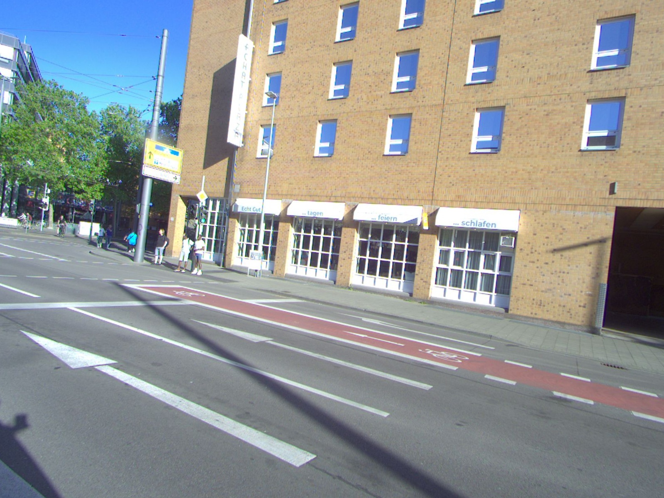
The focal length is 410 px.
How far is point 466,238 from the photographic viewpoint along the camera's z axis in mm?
16960

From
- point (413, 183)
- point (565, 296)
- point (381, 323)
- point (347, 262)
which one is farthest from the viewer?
point (347, 262)

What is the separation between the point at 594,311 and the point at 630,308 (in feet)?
45.5

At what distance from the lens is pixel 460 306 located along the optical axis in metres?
16.4

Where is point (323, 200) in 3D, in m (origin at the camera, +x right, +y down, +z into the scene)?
(-0.44, -2.29, 20.26)

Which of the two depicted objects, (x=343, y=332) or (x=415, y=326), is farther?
(x=415, y=326)

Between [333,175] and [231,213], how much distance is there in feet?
22.6

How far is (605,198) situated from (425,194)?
6.47 metres

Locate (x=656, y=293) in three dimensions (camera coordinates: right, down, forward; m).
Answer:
(20.96, 2.74, 26.24)

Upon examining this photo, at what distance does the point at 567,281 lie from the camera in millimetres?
14580

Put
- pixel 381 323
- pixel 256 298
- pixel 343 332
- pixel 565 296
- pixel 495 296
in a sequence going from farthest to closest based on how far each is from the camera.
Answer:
pixel 495 296, pixel 565 296, pixel 256 298, pixel 381 323, pixel 343 332

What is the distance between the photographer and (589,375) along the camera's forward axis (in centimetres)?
804

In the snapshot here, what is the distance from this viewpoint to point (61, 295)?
8936 millimetres

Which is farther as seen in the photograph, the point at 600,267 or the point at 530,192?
the point at 530,192

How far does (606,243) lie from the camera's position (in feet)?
46.1

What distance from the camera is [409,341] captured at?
9.06m

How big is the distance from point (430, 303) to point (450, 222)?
331 centimetres

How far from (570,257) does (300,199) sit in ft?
40.3

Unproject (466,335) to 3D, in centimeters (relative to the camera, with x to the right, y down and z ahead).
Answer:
(380, 235, 1146)

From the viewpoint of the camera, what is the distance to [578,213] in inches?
573

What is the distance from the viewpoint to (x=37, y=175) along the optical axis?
53404mm

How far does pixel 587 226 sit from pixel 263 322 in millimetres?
12024

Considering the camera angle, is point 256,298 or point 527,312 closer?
point 256,298
